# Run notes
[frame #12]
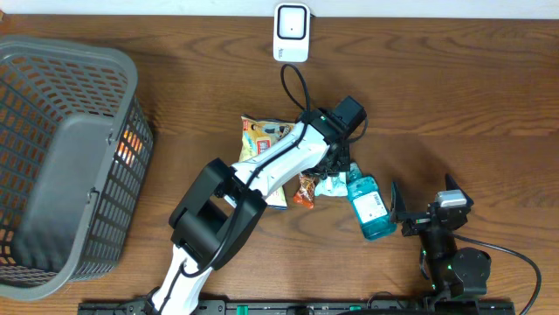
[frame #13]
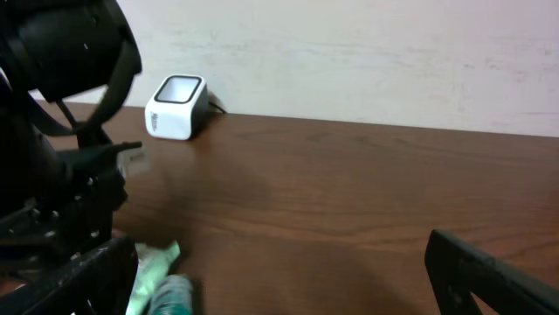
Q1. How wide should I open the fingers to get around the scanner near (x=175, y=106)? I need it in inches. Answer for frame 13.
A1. 4.5

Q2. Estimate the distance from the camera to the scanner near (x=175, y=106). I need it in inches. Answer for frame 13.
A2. 19.0

